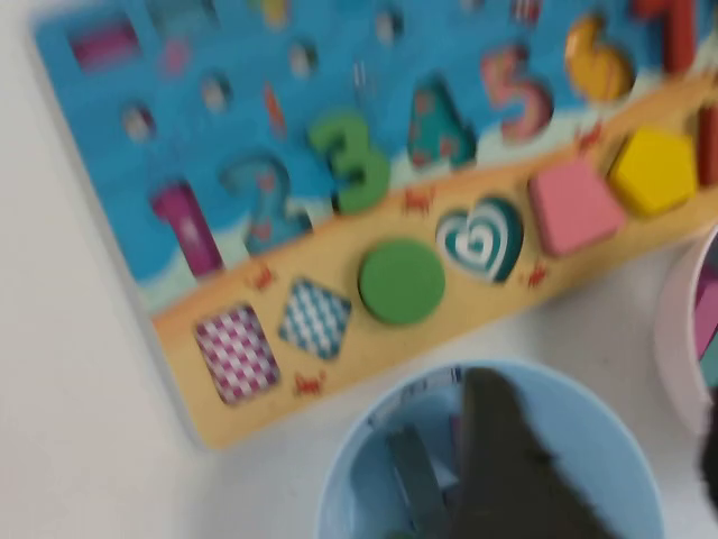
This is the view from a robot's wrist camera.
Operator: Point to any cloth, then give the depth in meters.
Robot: No cloth in view, so I can't say.
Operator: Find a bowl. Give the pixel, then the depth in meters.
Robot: (343, 478), 0.247 metres
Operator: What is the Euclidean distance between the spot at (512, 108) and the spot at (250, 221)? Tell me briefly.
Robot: The spot at (512, 108) and the spot at (250, 221) are 0.119 metres apart.
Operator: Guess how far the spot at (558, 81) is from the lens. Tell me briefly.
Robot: In this image, the depth of the spot at (558, 81) is roughly 0.291 metres.
